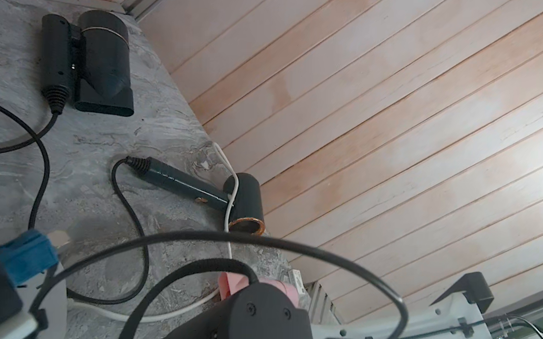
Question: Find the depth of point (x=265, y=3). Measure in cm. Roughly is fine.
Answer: ~70 centimeters.

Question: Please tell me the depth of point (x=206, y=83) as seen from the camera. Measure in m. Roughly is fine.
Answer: ~0.80 meters.

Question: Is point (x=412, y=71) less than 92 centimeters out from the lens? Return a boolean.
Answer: True

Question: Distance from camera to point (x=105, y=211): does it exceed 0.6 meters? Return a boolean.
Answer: False

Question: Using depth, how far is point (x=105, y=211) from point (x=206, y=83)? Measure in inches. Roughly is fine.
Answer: ~15 inches.

